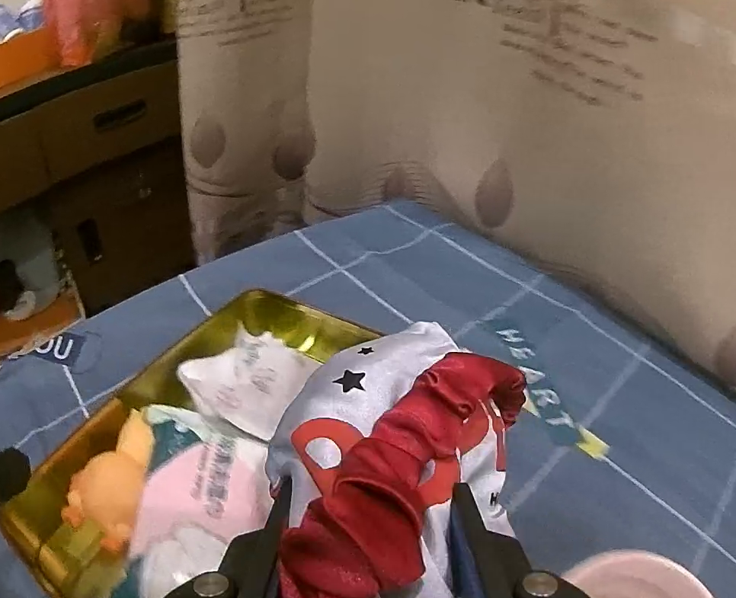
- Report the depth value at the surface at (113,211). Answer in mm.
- 761 millimeters
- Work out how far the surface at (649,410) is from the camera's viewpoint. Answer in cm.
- 31.2 centimeters
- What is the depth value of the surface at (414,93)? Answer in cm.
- 49.7 centimeters
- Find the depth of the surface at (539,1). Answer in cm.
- 33.1 centimeters
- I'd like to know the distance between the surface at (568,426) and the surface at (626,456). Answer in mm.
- 49 millimeters
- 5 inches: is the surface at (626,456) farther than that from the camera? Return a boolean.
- true
